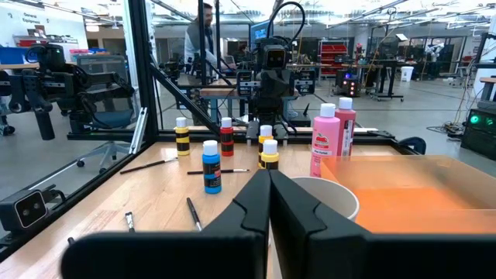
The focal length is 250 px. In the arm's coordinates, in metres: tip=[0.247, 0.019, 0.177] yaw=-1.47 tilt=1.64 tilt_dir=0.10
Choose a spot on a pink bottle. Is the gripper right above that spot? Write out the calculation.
Pink bottle: pixel (326, 122)
Going straight down, the gripper lands: below the image
Error right in the image ≈ 0.139 m
Error up in the image ≈ 0.371 m
Image right, in the arm's axes = (cos(yaw), sin(yaw)) = (cos(-1.47), sin(-1.47)) = (0.101, -0.995)
Image up, in the arm's axes = (-sin(yaw), cos(yaw)) = (0.995, 0.101)
Move = error right × image right + error up × image up = 0.139 × (0.101, -0.995) + 0.371 × (0.995, 0.101) = (0.383, -0.101) m
New position = tip + move = (0.247, 0.019) + (0.383, -0.101) = (0.630, -0.082) m
Distance to move = √(0.383² + (-0.101)²) = 0.396 m
Lined up (within 0.02 m)? 0.396 ≥ 0.02, so no
